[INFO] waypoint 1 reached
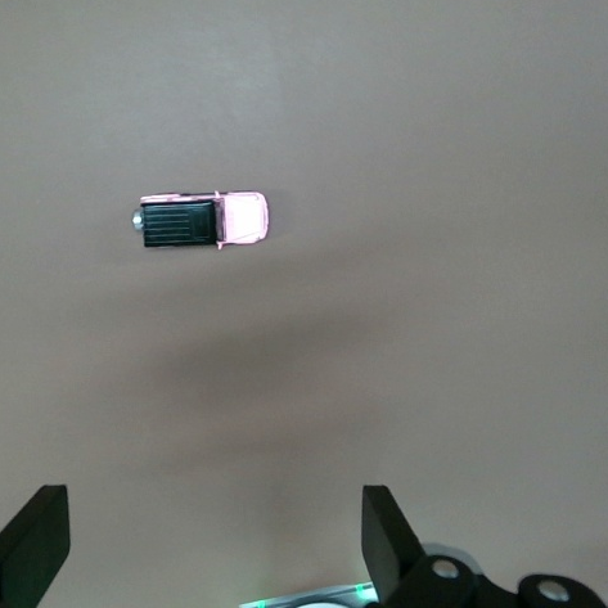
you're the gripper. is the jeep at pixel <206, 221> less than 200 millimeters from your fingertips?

no

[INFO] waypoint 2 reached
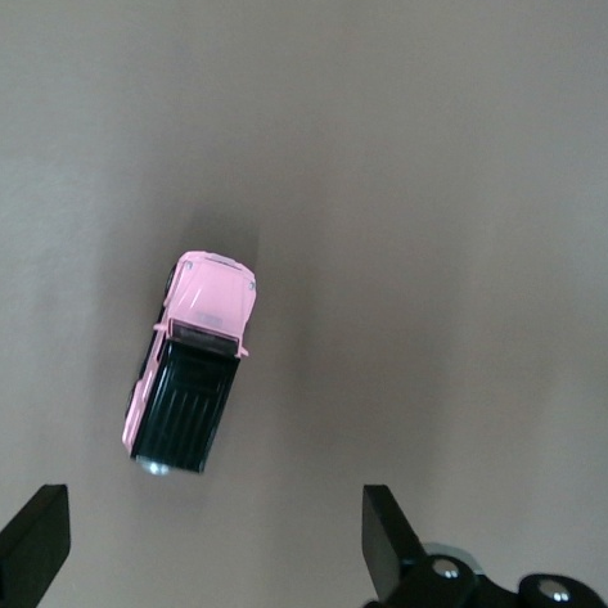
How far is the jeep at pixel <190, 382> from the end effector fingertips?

My estimate: 113 millimeters.

